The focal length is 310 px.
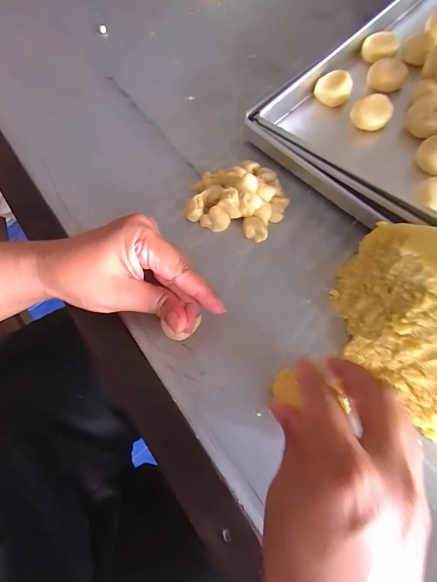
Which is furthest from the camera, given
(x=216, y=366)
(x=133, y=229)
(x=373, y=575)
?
(x=216, y=366)

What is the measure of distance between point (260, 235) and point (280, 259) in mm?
32

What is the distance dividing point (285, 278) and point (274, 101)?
198 millimetres

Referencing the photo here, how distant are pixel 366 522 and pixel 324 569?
2.7 centimetres

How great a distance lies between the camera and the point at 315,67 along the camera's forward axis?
350 millimetres

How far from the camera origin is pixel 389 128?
0.339 m

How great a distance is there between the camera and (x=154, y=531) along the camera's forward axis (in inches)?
13.27

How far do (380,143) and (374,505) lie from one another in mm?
340

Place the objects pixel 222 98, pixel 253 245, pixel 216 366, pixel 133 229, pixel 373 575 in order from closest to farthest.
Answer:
pixel 373 575 < pixel 133 229 < pixel 216 366 < pixel 253 245 < pixel 222 98

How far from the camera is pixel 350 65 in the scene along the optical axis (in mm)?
391

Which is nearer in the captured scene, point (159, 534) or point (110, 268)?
point (110, 268)

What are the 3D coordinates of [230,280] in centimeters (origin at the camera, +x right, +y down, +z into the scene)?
(1.2, -1.0, 30.6)

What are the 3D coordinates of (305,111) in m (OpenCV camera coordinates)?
(0.106, -0.219, 0.382)

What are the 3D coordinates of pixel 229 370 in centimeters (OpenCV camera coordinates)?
(1.0, 7.0, 27.5)

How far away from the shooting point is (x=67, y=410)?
0.362 metres

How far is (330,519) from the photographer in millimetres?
141

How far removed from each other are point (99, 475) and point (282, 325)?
0.265 metres

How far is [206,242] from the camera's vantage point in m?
0.322

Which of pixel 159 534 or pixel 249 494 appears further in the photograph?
pixel 159 534

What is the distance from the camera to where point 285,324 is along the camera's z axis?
0.945 feet

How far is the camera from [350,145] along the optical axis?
1.169 feet

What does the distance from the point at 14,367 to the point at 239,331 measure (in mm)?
278
